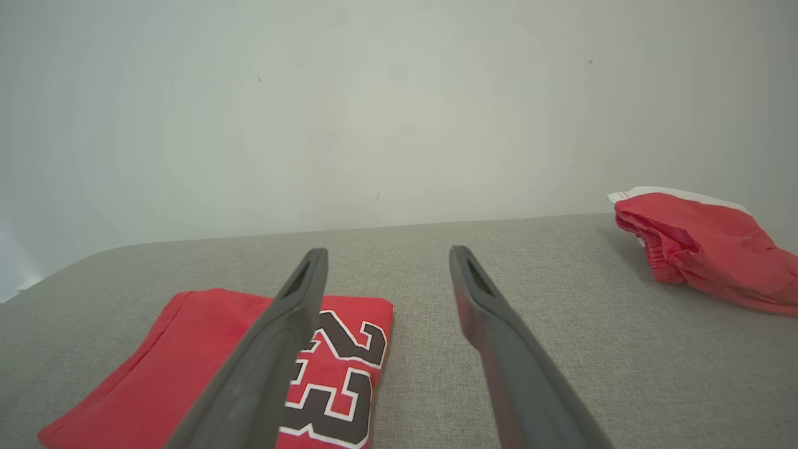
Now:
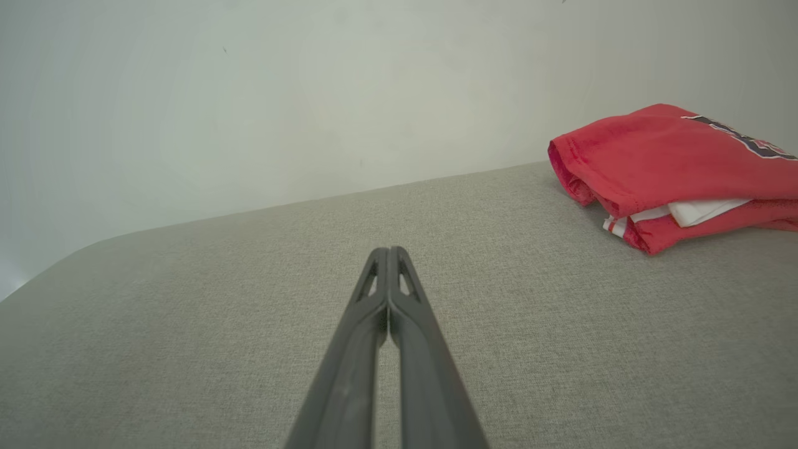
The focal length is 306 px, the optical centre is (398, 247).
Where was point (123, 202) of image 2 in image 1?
[145, 211]
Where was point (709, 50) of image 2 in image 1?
[733, 121]
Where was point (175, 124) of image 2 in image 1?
[205, 144]
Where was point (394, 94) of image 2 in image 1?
[418, 137]
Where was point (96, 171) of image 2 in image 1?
[124, 180]
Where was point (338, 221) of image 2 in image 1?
[351, 259]
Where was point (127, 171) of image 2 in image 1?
[153, 182]
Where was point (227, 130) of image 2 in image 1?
[253, 155]
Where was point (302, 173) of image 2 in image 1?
[321, 201]
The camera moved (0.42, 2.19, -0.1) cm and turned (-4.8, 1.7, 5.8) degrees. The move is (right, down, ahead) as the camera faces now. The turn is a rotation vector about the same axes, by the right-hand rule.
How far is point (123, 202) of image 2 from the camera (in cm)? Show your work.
Same point in image 1: (145, 211)
Lens distortion: small
Corrected for the turn = (145, 211) rotated by (4.8, -1.7, -5.8) degrees = (123, 211)
Disparity in y = 211 − 202 = 9 px, too small to triangulate
Depth ≈ 70.7 cm
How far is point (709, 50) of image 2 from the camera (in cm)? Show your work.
Same point in image 1: (733, 121)
Lens distortion: too large to triangulate
Depth ≈ 48.1 cm
